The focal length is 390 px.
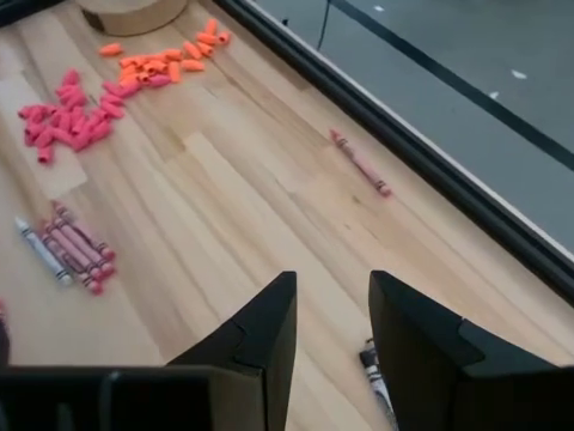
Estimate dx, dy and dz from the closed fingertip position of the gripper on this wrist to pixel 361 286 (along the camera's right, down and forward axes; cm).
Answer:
(4.8, 4.0, 21.2)

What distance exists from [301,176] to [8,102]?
0.355 m

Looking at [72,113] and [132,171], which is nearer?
[132,171]

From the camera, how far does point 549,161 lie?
1.383 meters

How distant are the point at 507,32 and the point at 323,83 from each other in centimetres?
177.8

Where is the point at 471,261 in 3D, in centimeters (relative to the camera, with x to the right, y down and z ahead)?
(15.8, 3.9, 32.5)

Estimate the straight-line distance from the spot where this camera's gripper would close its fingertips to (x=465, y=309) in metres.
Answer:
0.243

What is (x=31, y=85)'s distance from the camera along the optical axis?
46.7 centimetres

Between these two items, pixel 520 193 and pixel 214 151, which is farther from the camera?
pixel 520 193

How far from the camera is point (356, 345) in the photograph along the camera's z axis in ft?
0.976

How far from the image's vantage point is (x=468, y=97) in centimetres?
155.9

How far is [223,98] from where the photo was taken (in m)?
0.438

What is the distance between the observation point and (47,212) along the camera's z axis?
0.375 meters

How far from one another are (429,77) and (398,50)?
0.675 feet

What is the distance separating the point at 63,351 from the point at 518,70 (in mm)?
1901

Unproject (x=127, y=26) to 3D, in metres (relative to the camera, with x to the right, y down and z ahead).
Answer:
(-0.199, -0.235, 0.490)

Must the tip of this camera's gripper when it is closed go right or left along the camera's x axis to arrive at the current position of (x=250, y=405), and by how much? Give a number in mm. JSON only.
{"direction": "left", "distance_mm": 18}

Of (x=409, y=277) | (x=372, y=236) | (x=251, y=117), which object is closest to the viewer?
(x=409, y=277)

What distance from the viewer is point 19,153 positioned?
0.414 metres

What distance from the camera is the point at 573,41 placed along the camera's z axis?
66.49 inches

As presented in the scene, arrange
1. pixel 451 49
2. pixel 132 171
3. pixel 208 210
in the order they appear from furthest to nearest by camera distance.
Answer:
pixel 451 49, pixel 132 171, pixel 208 210

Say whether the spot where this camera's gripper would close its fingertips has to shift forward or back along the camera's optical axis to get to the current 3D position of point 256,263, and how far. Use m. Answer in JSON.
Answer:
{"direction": "forward", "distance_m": 0.228}

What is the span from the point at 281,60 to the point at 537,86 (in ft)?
5.112

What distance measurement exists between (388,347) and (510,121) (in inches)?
66.26

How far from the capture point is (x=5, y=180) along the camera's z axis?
1.306ft

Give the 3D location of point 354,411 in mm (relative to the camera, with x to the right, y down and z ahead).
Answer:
(49, 140, 275)

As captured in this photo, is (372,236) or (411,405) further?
(372,236)
